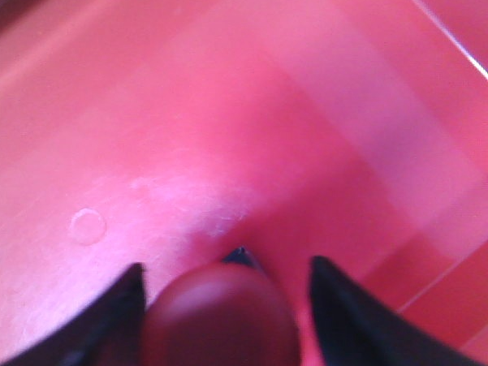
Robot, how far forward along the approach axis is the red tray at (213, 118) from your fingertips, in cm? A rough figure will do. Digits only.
8

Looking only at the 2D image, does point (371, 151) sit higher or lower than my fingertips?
Higher.

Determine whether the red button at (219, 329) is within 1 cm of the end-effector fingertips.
No.

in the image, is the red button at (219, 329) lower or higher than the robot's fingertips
Lower.

